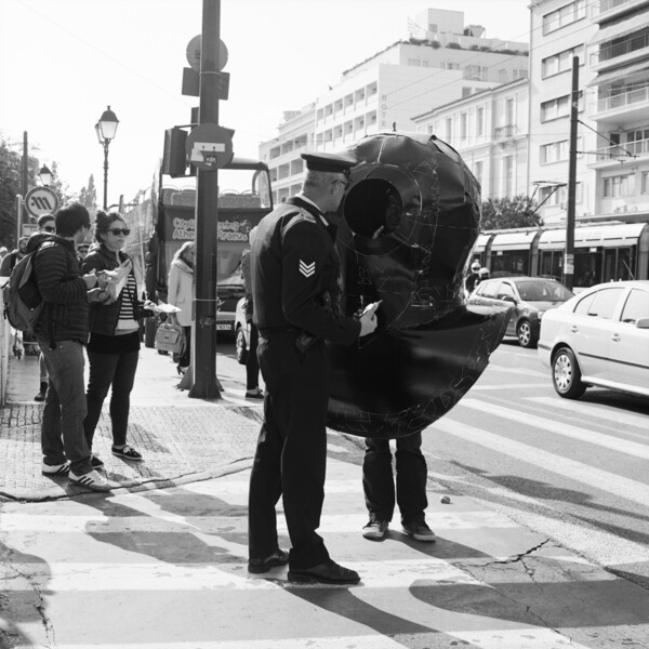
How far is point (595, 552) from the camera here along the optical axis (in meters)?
5.14

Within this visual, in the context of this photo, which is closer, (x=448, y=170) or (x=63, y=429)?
(x=448, y=170)

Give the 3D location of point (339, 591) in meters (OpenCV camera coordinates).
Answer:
(0.07, 1.19, 4.31)

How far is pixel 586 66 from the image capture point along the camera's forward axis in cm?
5394

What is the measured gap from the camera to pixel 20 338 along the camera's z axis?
15.7 m

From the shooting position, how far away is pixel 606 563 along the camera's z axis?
16.2ft

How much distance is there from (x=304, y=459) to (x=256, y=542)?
51cm

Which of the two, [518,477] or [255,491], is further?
[518,477]

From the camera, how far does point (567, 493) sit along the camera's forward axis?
6598 millimetres

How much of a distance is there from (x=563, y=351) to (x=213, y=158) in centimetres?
486

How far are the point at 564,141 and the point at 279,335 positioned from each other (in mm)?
52782

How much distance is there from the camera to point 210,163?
32.9 feet

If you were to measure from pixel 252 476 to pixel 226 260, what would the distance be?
50.6 feet

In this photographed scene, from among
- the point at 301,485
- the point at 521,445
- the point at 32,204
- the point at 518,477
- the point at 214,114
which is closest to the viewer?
the point at 301,485

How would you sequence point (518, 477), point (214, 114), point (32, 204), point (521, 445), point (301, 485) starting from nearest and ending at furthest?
point (301, 485)
point (518, 477)
point (521, 445)
point (214, 114)
point (32, 204)

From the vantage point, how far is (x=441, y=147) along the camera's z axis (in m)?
4.87

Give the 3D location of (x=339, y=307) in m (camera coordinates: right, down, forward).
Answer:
(0.07, -0.08, 4.33)

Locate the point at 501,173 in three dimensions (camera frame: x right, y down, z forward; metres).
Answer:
(11.30, -9.64, 61.56)

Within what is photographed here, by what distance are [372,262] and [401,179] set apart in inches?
17.2

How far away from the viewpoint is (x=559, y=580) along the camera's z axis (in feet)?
15.0

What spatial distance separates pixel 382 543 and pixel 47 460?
8.45ft

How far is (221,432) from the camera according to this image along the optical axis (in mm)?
8344

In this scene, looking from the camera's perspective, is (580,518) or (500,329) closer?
(500,329)
